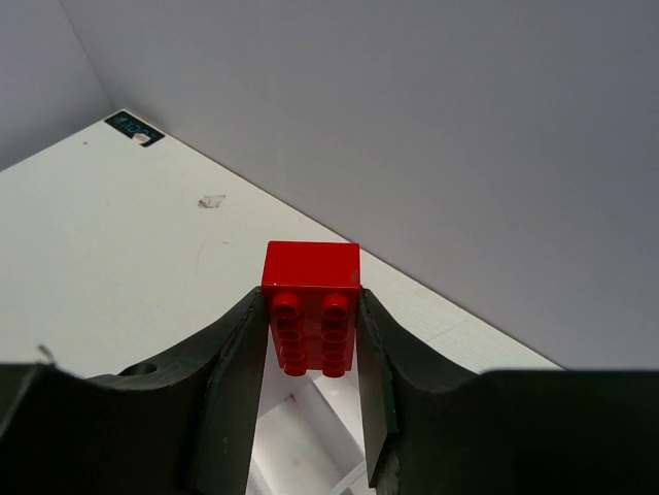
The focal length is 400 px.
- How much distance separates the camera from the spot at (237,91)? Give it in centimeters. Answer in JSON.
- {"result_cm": 39.6}
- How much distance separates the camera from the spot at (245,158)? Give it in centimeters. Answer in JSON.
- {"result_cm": 46.6}
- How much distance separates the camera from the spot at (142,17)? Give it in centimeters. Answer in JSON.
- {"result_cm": 42.4}
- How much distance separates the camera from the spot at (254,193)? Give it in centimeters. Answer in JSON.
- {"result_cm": 47.8}
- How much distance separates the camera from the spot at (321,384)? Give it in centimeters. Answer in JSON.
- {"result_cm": 32.4}
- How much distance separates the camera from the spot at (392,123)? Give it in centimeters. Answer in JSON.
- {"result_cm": 29.3}
